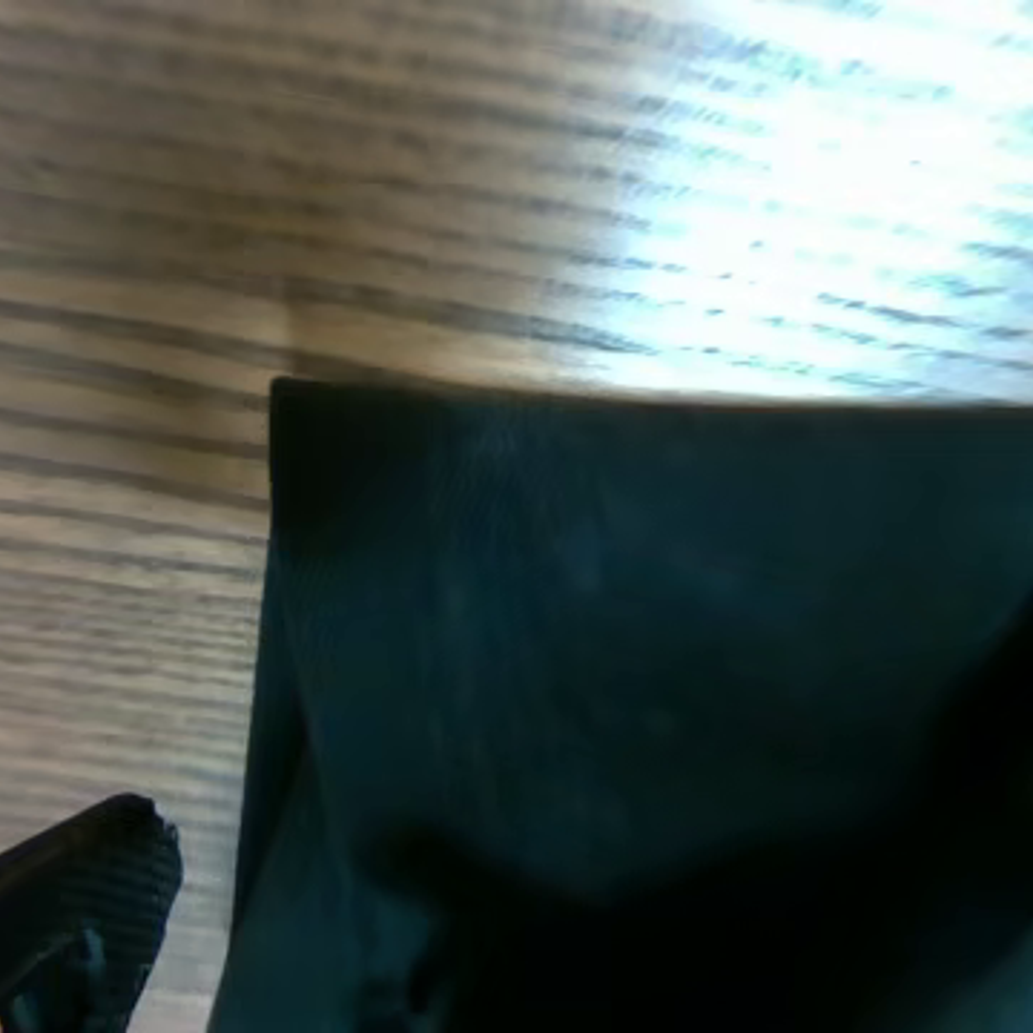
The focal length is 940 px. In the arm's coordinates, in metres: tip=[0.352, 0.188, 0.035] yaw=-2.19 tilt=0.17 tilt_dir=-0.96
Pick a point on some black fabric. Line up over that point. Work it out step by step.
Black fabric: at (715, 664)
Spot straight below the gripper: (592, 667)
Offset right in the image ≈ 0.017 m
Offset up in the image ≈ 0.000 m
Image right, in the arm's axes = (cos(yaw), sin(yaw)) = (cos(-2.19), sin(-2.19)) = (-0.580, -0.814)
Image up, in the arm's axes = (-sin(yaw), cos(yaw)) = (0.814, -0.580)
Move = offset right · image right + offset up · image up = 0.017 · (-0.580, -0.814) + 0.000 · (0.814, -0.580) = (-0.010, -0.014) m
Goal = tip + move = (0.352, 0.188) + (-0.010, -0.014) = (0.342, 0.174) m
Distance to move = √((-0.010)² + (-0.014)²) = 0.017 m
Already lined up (within 0.02 m)? 0.017 < 0.02, so yes
